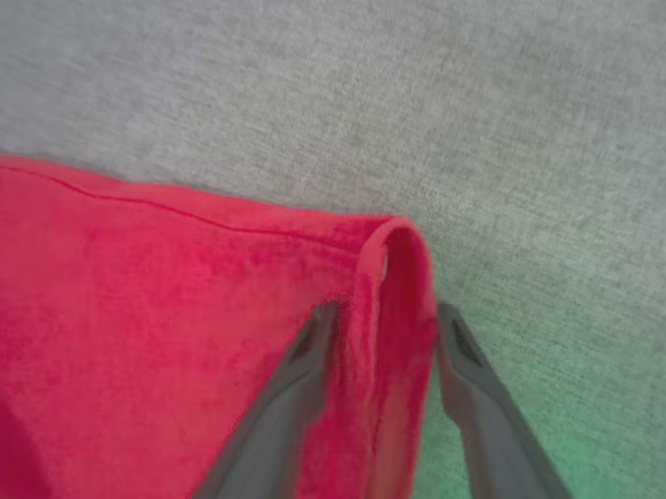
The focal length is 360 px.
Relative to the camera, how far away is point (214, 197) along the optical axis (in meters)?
0.11

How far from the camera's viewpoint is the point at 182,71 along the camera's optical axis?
11.9 cm

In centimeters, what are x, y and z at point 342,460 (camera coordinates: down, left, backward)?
(5.6, -0.3, -9.7)

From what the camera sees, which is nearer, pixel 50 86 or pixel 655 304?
pixel 655 304

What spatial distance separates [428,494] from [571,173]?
0.319ft

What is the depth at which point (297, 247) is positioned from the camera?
105 mm

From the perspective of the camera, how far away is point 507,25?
107mm

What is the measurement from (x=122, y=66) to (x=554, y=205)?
14.0cm

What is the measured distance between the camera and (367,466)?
9.6 centimetres

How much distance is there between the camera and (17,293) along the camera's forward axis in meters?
0.12

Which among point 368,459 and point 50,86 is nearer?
point 368,459

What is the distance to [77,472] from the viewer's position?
0.11 metres

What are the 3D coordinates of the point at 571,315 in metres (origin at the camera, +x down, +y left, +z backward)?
(0.018, -0.065, -0.092)

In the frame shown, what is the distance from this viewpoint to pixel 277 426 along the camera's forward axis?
0.07 meters

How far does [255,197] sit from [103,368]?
0.07m

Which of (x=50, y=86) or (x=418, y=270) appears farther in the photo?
(x=50, y=86)

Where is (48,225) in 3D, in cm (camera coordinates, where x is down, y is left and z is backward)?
(-0.7, 8.5, -11.8)

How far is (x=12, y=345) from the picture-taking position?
0.381 feet

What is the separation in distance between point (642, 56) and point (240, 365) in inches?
6.00

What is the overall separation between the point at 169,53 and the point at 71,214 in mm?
58

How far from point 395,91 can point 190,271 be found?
80 millimetres
